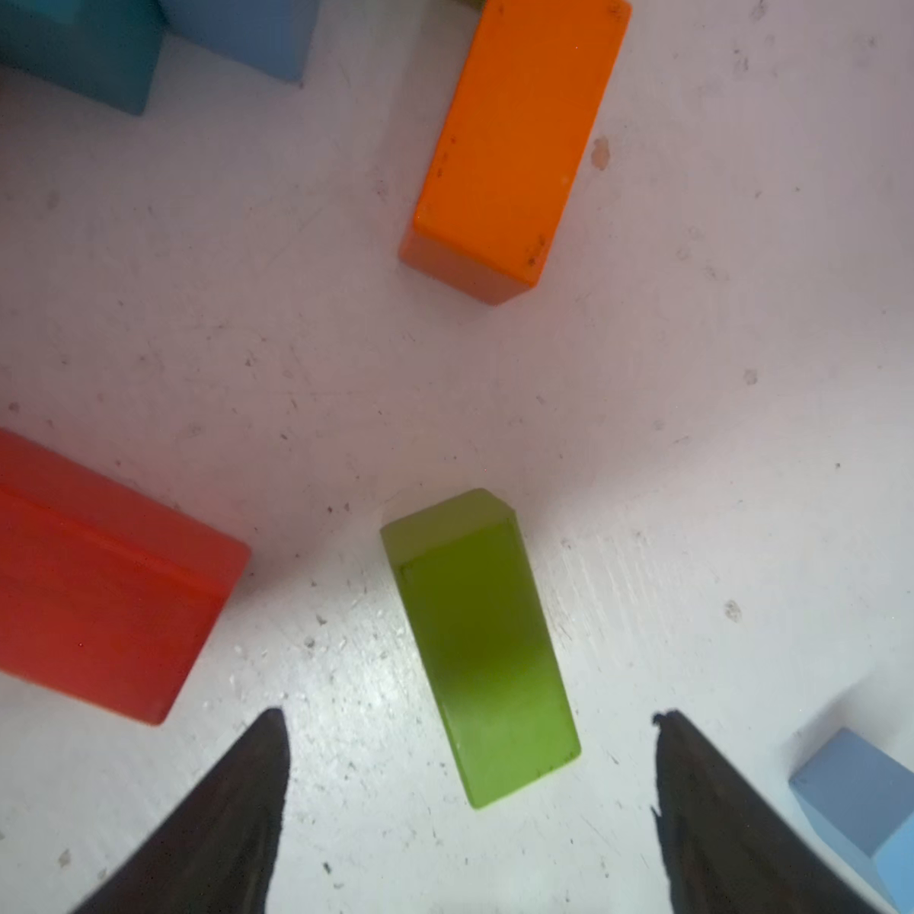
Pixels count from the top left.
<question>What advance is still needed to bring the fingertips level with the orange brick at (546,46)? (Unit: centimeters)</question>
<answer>6.3 cm ahead.</answer>
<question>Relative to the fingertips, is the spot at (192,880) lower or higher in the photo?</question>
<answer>The spot at (192,880) is lower in the photo.</answer>
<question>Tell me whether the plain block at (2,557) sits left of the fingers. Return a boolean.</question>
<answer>True</answer>
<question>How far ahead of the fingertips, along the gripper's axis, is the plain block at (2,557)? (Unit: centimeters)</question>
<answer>About 1.1 cm.</answer>
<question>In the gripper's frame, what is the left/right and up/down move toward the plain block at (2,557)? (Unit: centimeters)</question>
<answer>The alignment correction needed for the plain block at (2,557) in the tool frame is 8.2 cm to the left and 3.1 cm up.</answer>
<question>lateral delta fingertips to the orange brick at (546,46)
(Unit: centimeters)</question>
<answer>1.6 cm to the right to line up with the orange brick at (546,46).</answer>
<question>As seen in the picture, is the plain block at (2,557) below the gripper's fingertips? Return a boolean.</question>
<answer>False.</answer>
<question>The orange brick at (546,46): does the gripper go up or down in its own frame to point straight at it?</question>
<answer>To aim directly at the orange brick at (546,46), the end effector must shift, in its own frame, up.</answer>
